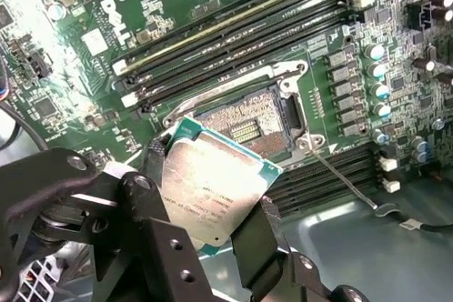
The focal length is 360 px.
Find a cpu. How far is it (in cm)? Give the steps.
Position in the image: (215, 185)
Edge pixels: (155, 141), (247, 215)
Span in the image = sqrt((247 - 155)^2 + (215 - 141)^2) = 118 px
Physical span ≈ 4.9 cm
Depth = focal length * physical span / span in the image = 360 * 4.9 / 118 = 14.9 cm
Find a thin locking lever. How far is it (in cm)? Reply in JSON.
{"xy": [355, 190], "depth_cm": 27.8}
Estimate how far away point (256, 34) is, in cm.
22.1
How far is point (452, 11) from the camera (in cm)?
20.7
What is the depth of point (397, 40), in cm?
22.5
